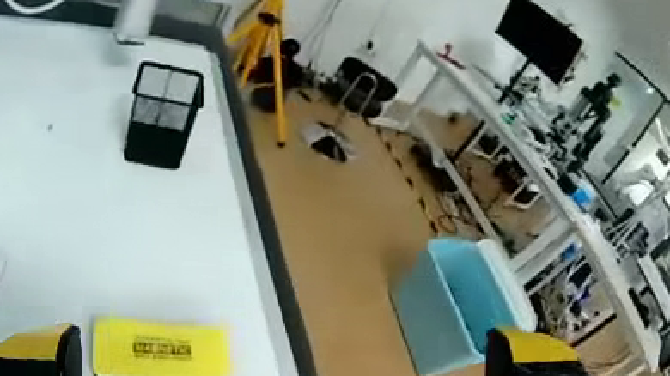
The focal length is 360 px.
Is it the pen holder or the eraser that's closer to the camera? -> eraser
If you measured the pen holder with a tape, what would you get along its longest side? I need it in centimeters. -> 11.8
